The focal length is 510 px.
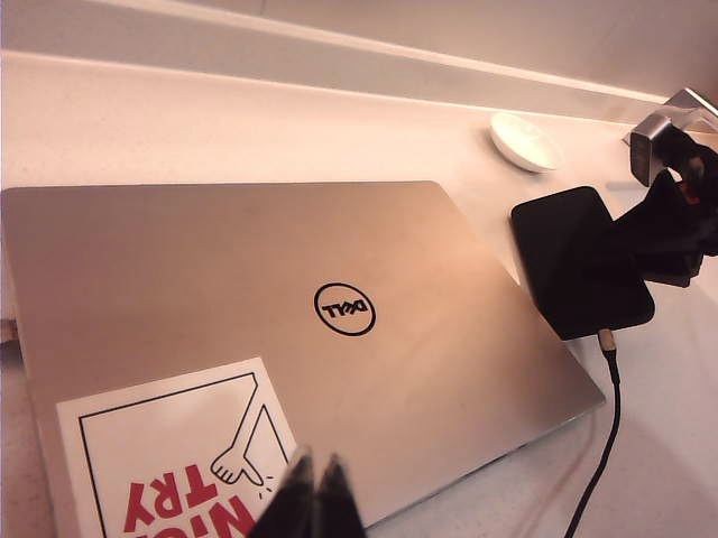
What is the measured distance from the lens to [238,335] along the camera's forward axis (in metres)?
0.267

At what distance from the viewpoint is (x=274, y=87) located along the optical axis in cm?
48.9

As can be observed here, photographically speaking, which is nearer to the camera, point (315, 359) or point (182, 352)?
point (182, 352)

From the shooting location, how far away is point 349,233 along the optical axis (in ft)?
1.177

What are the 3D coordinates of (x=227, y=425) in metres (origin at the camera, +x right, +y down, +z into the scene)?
(-0.065, 0.071, 0.233)

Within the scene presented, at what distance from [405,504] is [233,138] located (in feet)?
0.992

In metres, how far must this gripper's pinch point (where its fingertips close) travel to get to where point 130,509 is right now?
0.142

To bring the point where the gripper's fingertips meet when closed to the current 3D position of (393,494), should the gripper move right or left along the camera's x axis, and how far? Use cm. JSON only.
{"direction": "right", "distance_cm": 2.1}

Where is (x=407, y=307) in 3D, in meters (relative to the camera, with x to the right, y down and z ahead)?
(0.026, 0.025, 0.333)

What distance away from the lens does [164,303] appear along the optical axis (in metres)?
0.262

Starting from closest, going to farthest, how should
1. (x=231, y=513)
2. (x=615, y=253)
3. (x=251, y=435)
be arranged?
(x=231, y=513) → (x=251, y=435) → (x=615, y=253)

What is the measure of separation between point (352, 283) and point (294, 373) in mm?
82

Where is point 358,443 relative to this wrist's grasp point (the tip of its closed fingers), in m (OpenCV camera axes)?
(0.004, 0.049, 0.160)

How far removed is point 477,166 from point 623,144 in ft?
1.316

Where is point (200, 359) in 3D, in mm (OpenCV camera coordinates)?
(-82, 43, 249)

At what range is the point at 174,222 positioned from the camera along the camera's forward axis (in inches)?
11.80

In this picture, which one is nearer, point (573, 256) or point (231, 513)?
point (231, 513)

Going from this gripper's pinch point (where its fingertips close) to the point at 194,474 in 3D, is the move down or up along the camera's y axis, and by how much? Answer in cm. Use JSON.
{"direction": "down", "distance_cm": 4.8}

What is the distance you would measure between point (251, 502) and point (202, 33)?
1.218 feet

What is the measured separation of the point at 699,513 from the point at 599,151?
1.763 ft

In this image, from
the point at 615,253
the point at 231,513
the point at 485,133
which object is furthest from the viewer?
the point at 485,133

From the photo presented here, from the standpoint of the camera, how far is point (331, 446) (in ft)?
0.812

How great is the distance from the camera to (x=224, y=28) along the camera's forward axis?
16.96 inches

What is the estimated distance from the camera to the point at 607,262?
16.46 inches

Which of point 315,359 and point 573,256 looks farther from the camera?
point 573,256

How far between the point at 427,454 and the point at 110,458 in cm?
15.0

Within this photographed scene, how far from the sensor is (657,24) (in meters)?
0.739
